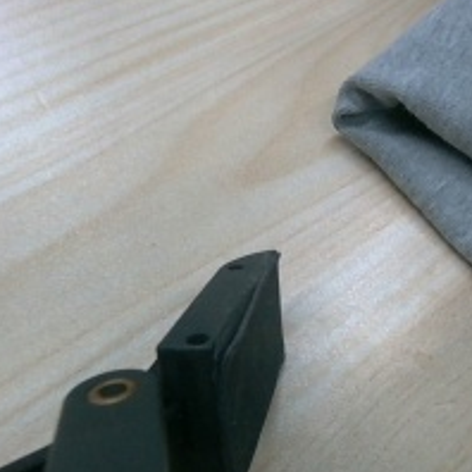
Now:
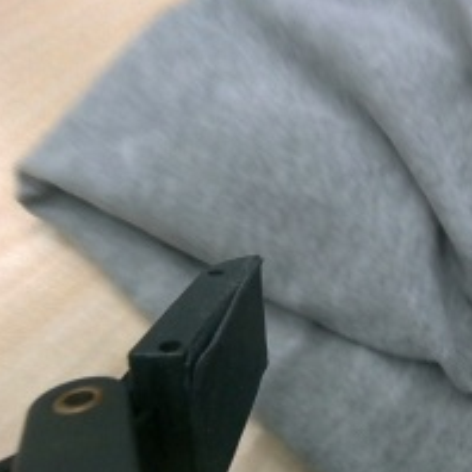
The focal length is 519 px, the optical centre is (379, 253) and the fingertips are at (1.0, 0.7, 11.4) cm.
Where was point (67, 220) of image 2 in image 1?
[386, 144]
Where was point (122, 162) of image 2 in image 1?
out of view
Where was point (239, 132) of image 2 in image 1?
out of view
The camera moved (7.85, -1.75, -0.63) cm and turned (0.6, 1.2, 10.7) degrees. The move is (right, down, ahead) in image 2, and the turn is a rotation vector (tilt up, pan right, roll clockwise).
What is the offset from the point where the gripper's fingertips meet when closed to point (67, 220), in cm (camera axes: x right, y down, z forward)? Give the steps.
Same point in image 1: (386, 144)
Lens distortion: small
Corrected for the turn = (386, 144) rotated by (-0.6, -1.2, -10.7) degrees = (355, 151)
Parallax in x = 355 - 67 = 288 px
Pixels from centre = 355 - 379 = -24 px
Depth = (focal length × move right - pixels from centre × move ahead) / parallax = (519 × 7.85 - (-24) × (-0.63)) / 288 = (4074.15 - 15.12) / 288 = 4059.03 / 288 = 14.1 cm
Right of the camera = (x - centre x) × depth / focal length = (67 - 379) × 14.1 / 519 = -8.5 cm
Down from the camera = (y - centre y) × depth / focal length = (220 - 253) × 14.1 / 519 = -0.9 cm
Offset = (right, down, depth) - fingertips = (-8.5, -0.9, 14.1) - (1.0, 0.7, 11.4) = (-9.5, -1.6, 2.7) cm
If I closed now, would that point be between the fingertips? no
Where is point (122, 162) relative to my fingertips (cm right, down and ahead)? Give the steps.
Same point in image 1: out of view, so can't triangulate
Depth by eye ≈ 12.9 cm
Right of the camera = (x - centre x) × depth / focal length = (122 - 379) × 12.9 / 519 = -6.4 cm
Down from the camera = (y - centre y) × depth / focal length = (162 - 253) × 12.9 / 519 = -2.3 cm
Offset = (right, down, depth) - fingertips = (-6.4, -2.3, 12.9) - (1.0, 0.7, 11.4) = (-7.4, -3.0, 1.5) cm
If I closed now, would that point be between the fingertips? no
